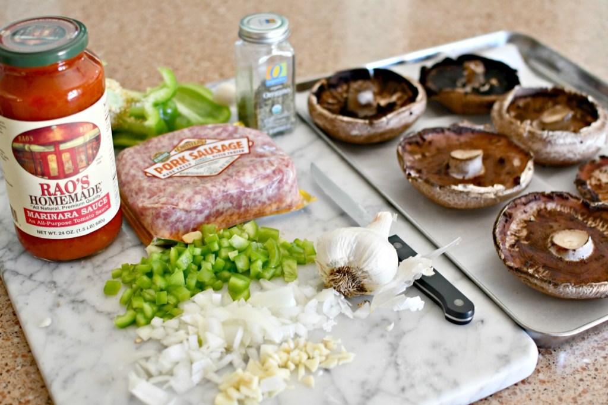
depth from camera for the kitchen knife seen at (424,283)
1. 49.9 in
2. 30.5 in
2.
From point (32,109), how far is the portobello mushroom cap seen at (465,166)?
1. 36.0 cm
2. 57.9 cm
1.
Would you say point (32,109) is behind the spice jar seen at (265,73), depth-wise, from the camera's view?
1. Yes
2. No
2.
